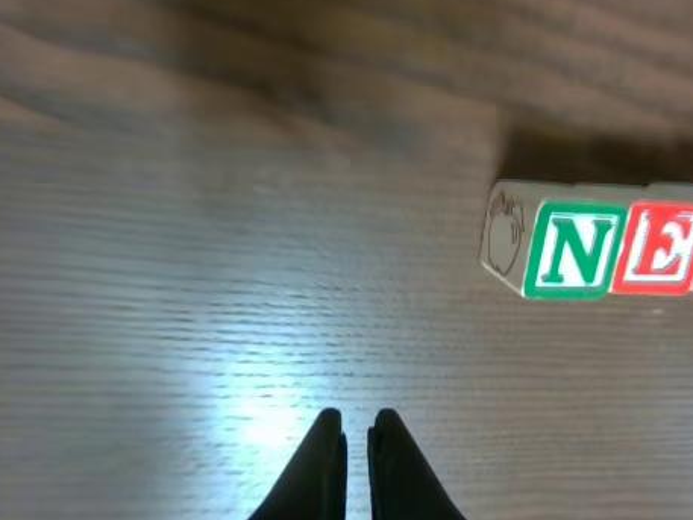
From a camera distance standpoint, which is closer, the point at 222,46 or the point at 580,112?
the point at 222,46

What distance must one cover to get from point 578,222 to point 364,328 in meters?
0.077

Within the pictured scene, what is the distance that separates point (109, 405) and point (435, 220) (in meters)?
0.125

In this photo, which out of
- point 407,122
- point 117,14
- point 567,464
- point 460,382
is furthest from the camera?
point 567,464

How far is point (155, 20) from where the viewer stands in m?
0.132

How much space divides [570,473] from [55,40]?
9.74 inches

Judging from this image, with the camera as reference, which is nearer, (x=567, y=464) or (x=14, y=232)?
(x=14, y=232)

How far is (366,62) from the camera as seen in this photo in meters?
0.145

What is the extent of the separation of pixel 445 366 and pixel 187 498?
0.108m

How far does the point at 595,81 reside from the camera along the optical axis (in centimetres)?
15.9

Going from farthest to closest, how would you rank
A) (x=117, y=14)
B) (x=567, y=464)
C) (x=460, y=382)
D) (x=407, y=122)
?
(x=567, y=464), (x=460, y=382), (x=407, y=122), (x=117, y=14)

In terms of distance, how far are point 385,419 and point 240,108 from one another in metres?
0.098

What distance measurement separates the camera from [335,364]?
175mm

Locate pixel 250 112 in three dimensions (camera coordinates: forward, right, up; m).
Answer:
(0.143, -0.028, 0.043)

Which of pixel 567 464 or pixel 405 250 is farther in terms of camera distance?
pixel 567 464

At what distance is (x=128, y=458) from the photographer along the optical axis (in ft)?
0.566

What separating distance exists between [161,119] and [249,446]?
11.6 centimetres

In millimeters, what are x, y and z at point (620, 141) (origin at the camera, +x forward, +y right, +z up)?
(167, 95, 41)

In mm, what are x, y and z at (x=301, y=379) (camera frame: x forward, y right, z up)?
(175, -16, -43)

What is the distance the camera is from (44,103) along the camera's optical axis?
0.133 meters

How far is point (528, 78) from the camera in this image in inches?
6.09

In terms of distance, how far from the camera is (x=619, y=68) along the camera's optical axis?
0.521 feet

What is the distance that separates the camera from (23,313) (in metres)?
0.150
